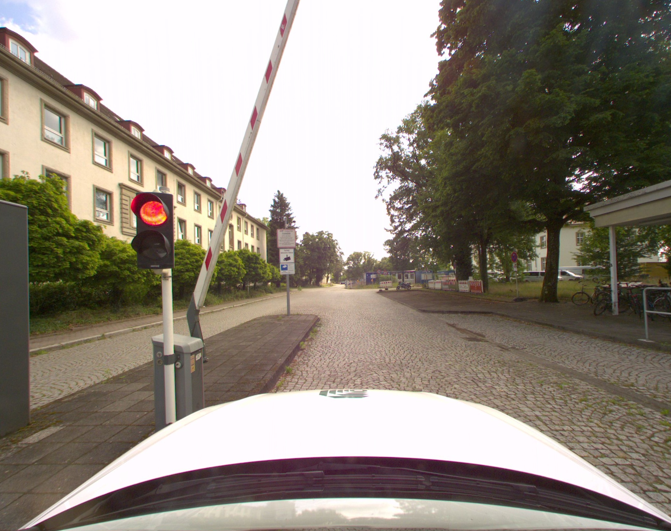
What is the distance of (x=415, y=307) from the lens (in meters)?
17.4

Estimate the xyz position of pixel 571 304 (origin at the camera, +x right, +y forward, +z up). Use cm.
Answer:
(1104, 1347, -179)

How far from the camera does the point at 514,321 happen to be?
411 inches

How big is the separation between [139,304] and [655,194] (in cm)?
2295

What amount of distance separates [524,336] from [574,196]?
9.84 meters

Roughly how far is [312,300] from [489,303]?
1261 cm

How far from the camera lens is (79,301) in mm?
15491

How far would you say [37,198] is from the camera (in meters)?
9.37

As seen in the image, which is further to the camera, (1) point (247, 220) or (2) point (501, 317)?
(1) point (247, 220)

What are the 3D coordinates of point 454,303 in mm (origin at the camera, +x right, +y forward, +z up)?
(7409, 18099, -2366)

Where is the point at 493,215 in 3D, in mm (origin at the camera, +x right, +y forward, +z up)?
(9082, 16880, 2790)

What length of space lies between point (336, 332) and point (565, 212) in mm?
13562

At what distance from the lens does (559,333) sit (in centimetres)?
791

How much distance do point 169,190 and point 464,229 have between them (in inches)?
944

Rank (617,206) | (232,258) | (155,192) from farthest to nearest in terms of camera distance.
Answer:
(232,258) > (617,206) > (155,192)

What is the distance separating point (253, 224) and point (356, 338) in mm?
44681

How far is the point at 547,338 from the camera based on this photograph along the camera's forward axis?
7549 millimetres

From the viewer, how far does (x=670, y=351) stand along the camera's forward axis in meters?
5.57

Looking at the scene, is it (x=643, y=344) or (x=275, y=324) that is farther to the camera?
(x=275, y=324)

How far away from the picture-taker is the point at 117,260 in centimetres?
1313

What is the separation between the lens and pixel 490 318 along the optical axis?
1139 centimetres

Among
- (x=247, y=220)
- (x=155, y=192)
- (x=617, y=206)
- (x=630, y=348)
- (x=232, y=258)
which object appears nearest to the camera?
(x=155, y=192)

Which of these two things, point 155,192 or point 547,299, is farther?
point 547,299
